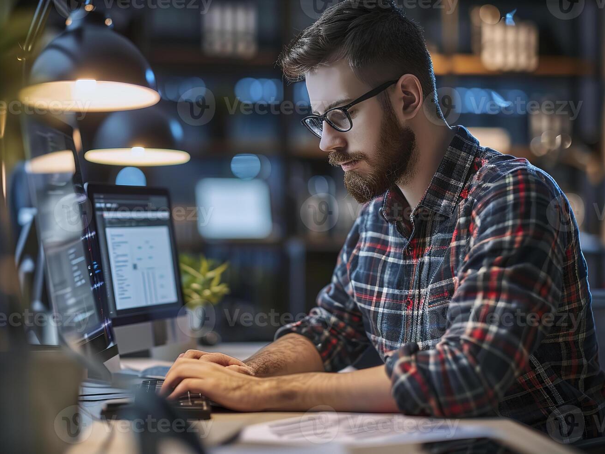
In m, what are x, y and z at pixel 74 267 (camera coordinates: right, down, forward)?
(-0.42, 0.07, 1.07)

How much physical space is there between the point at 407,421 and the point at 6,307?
597mm

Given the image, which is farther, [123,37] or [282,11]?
[282,11]

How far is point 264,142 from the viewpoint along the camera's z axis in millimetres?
3252

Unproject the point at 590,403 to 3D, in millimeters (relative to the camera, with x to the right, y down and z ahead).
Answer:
(513, 314, 1059)

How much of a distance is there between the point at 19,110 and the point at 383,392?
2.85ft

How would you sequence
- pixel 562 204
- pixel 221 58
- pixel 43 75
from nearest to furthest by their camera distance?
pixel 562 204, pixel 43 75, pixel 221 58

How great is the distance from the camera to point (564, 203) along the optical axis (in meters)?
1.05

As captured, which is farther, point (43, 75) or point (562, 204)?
point (43, 75)

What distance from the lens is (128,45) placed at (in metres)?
1.38

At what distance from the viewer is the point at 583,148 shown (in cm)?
329

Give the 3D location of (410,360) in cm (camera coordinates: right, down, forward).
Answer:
(16, 19, 86)

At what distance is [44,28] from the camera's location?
55.0 inches

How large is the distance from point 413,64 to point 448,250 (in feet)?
1.31

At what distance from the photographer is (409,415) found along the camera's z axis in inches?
33.9

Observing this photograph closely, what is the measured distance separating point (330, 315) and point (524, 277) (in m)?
0.56

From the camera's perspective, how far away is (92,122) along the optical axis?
254cm

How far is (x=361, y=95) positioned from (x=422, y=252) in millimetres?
338

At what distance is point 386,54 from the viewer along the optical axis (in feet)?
3.91

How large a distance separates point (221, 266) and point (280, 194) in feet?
5.51

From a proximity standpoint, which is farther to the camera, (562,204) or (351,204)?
(351,204)

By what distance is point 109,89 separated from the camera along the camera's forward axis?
1.47m

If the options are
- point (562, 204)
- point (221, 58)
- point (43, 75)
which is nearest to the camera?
point (562, 204)
